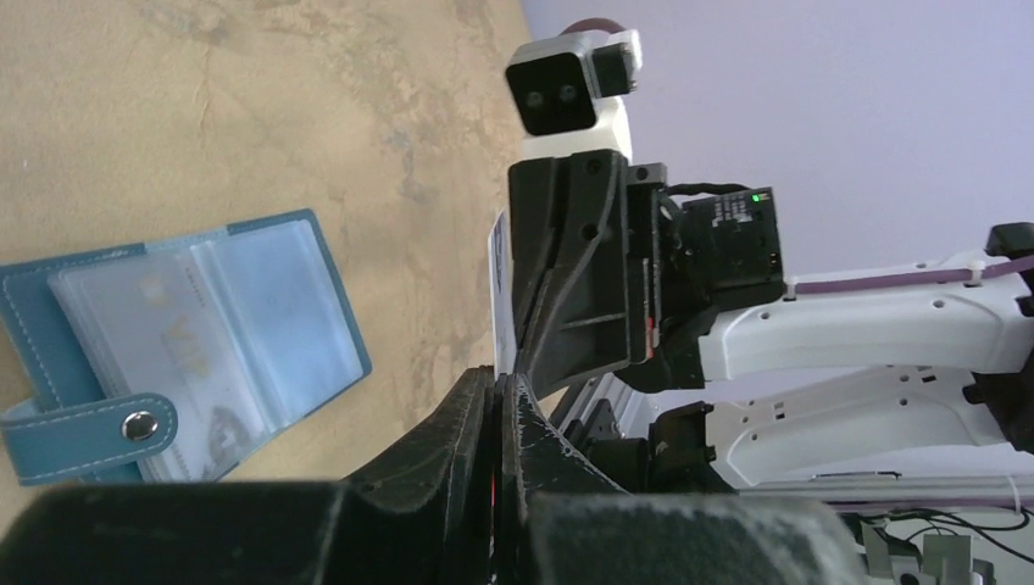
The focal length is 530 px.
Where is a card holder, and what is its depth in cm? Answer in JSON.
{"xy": [105, 366], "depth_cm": 17.9}
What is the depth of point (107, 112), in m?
0.217
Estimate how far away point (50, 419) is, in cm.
15.6
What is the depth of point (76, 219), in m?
0.201
